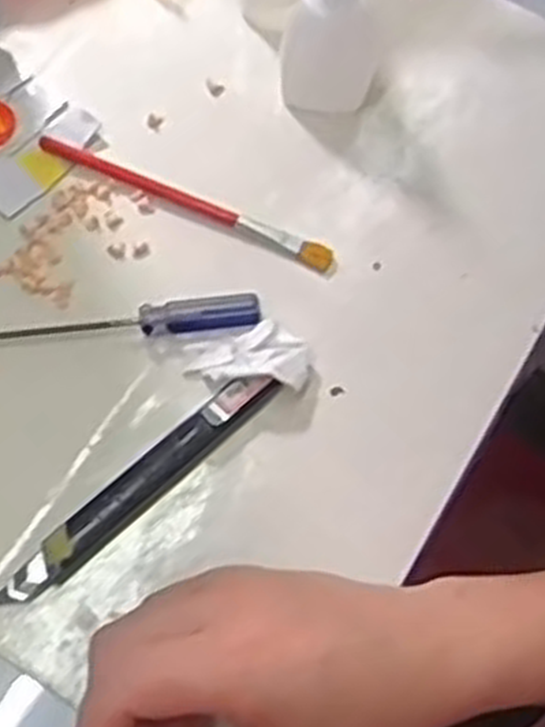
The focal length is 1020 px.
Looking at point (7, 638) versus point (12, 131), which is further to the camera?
point (12, 131)

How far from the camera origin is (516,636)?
362 millimetres

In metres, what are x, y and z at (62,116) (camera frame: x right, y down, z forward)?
(-0.099, -0.116, 0.474)

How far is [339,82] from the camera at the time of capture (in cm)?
47.3

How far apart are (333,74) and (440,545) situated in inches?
18.83

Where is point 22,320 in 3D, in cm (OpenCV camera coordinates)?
(-10.8, -1.9, 43.8)

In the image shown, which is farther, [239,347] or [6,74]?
[6,74]

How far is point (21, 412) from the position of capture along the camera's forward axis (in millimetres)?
421

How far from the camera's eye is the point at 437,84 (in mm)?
513

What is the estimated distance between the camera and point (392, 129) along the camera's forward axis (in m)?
0.49

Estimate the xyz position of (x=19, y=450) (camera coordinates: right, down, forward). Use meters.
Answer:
(-0.103, 0.035, 0.415)

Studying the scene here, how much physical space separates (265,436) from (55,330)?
0.10 meters

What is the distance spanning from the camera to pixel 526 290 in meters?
0.47

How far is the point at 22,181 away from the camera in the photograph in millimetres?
464

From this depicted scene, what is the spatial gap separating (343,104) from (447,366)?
0.14 m

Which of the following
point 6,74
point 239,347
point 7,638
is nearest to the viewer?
point 7,638

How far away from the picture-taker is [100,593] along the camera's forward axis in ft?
1.30

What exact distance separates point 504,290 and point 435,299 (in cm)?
3.6

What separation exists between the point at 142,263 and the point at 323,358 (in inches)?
3.61

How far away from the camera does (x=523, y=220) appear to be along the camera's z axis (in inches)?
19.08

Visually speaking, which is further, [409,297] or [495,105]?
[495,105]

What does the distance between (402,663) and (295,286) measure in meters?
0.17

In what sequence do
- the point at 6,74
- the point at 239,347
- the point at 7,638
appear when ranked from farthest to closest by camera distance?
the point at 6,74
the point at 239,347
the point at 7,638
